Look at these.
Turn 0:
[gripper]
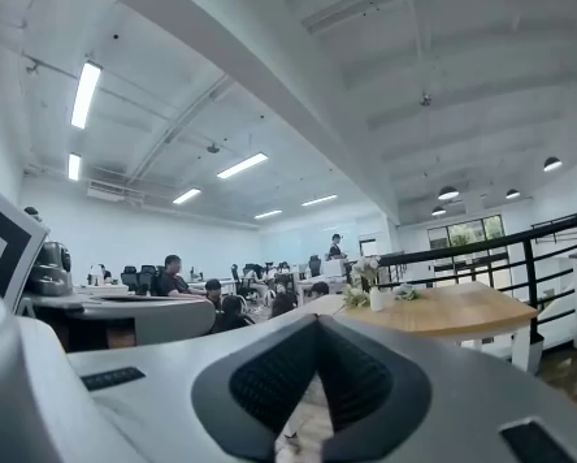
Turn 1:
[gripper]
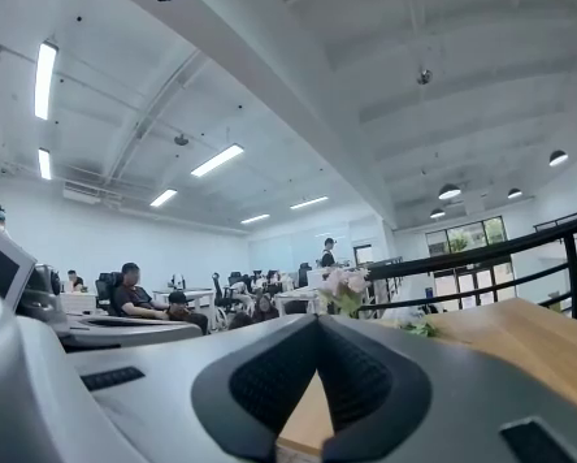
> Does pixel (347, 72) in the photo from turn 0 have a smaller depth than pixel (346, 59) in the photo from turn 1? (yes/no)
No
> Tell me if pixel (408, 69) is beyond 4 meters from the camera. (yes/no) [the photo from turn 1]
No
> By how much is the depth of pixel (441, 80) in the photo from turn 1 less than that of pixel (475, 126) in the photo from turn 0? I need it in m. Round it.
0.9 meters
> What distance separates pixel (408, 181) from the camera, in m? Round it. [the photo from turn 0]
5.4 meters
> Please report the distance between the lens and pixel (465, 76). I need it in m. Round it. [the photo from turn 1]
1.9 meters
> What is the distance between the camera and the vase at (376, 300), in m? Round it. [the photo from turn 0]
1.0 meters
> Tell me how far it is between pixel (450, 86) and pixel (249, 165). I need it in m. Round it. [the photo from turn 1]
4.6 meters
